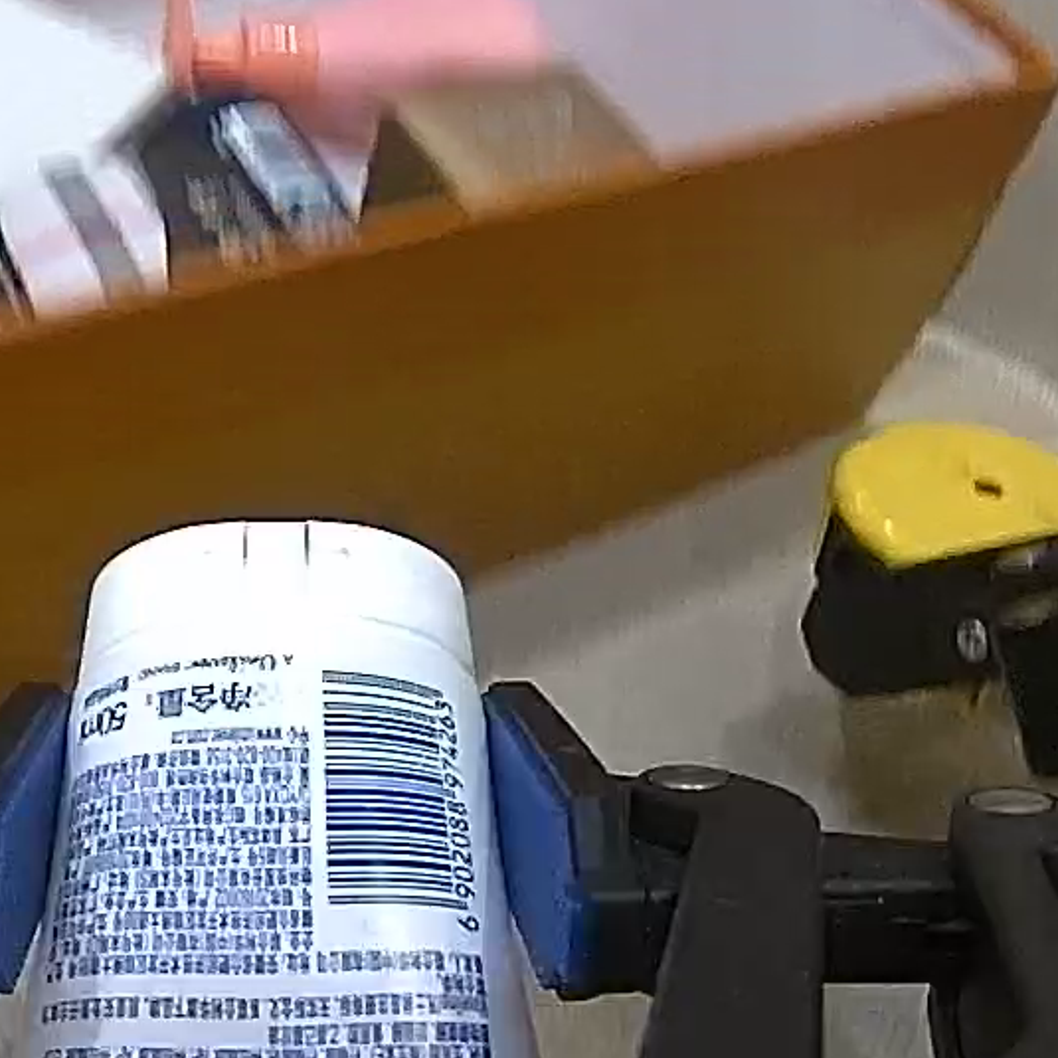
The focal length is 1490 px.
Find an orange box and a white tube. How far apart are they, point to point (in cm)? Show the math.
Orange box: at (285, 471), depth ≈ 24.1 cm
White tube: at (275, 807), depth ≈ 11.3 cm
Gap in the image plane ≈ 1.8 cm
Depth gap = 24.1 − 11.3 = 12.8 cm
Distance = √(gap in the image plane² + depth gap²) = √(1.8² + 12.8²) = 12.9 cm
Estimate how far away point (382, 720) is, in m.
0.12
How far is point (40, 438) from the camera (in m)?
0.20
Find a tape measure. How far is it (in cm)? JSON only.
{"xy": [968, 491], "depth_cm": 21.5}
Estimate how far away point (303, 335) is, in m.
0.22
